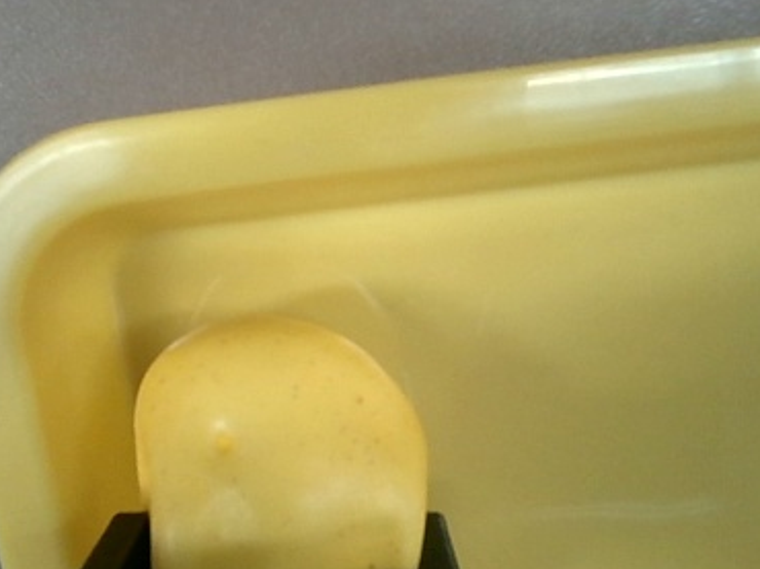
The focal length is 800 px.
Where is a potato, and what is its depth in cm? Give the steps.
Location: (278, 496)
Edges: (151, 542), (422, 547)
Size in the image = √((422 - 151)² + (547 - 542)²) = 271 px
True size ≈ 4.6 cm
Depth = focal length · true size / size in the image = 800 · 4.6 / 271 = 13.6 cm
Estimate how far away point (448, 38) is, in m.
0.163
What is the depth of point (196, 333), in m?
0.146
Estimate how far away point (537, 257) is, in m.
0.175
